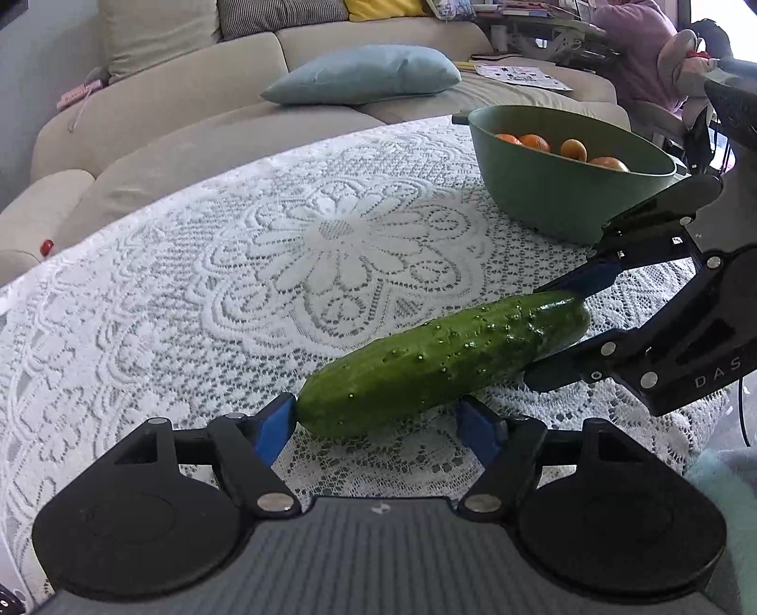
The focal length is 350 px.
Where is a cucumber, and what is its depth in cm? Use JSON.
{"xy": [403, 374], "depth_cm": 13.7}
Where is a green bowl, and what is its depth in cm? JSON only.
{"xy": [556, 195], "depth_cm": 21.5}
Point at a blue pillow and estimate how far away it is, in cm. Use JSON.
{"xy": [372, 73], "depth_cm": 64.0}
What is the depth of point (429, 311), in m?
0.216
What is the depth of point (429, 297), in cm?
22.6
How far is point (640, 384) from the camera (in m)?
0.099
